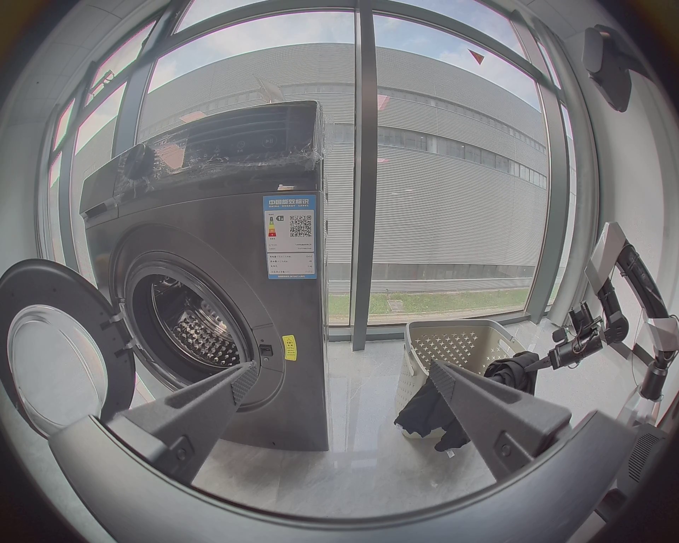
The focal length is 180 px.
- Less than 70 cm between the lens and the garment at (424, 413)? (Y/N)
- Y.
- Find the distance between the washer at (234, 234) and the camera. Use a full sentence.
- The washer at (234, 234) has a depth from the camera of 22.1 cm.
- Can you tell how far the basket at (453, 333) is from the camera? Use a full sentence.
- By my estimate, the basket at (453, 333) is 57.8 cm from the camera.
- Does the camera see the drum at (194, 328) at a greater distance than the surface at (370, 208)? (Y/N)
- N.
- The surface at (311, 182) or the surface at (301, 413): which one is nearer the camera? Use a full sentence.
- In this photo, of the surface at (311, 182) and the surface at (301, 413), the one closer to the camera is the surface at (311, 182).
